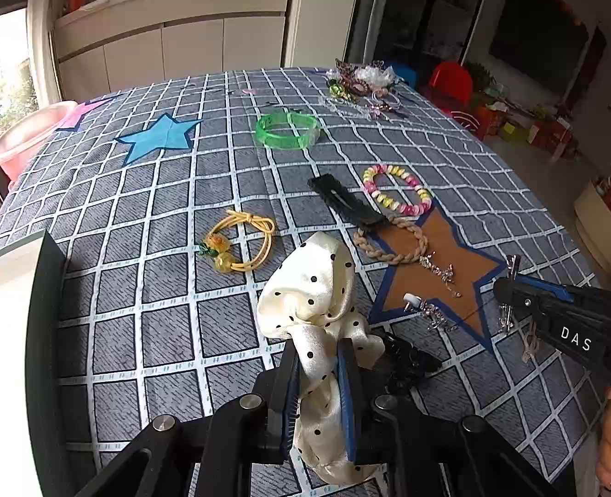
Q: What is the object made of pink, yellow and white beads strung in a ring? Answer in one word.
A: Bracelet
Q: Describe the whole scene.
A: A table with a dark, grid-patterned cover holds scattered hair ties and bracelets, along with star-shaped patches in blue, pink and brown. A black gripper reaches in from the bottom and holds a piece of spotted fabric, while another black device labelled DAS is at the right. Behind the table are pale panels, a red chair and assorted household clutter.
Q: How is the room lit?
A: Daylight from the left, dimmer at the right
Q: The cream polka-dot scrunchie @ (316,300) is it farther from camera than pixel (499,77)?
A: No.
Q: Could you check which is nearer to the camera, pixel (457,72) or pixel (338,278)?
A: pixel (338,278)
